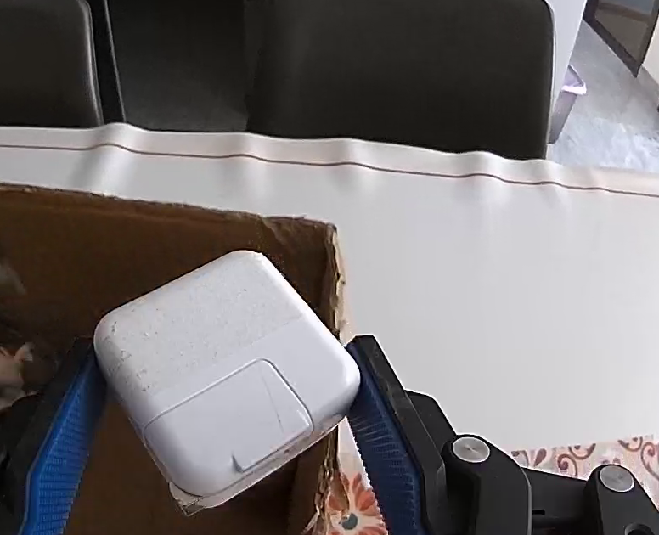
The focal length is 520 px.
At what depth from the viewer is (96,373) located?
10.2cm

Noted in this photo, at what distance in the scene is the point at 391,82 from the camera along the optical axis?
620 millimetres

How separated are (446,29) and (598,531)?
629mm

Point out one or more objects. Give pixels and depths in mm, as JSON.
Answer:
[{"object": "open cardboard box", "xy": [123, 232], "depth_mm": 210}, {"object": "white square power adapter", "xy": [227, 368], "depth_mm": 98}]

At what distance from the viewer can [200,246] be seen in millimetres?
213

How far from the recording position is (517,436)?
31.9cm

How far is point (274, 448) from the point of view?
92mm

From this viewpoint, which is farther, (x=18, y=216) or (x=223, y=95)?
(x=223, y=95)

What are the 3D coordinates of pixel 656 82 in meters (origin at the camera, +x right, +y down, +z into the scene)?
(1.793, -0.889, 2.270)

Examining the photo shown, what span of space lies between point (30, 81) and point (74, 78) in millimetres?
56

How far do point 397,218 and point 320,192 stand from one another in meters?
0.070

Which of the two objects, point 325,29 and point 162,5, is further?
point 162,5

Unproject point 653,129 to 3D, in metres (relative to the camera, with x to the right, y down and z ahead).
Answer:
(1.593, -0.590, 2.108)

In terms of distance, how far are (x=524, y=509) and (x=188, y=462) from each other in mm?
57

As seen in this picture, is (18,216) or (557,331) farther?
(557,331)

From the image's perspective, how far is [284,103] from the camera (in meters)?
0.640

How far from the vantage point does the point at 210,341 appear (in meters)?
0.101

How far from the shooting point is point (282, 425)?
9.5cm
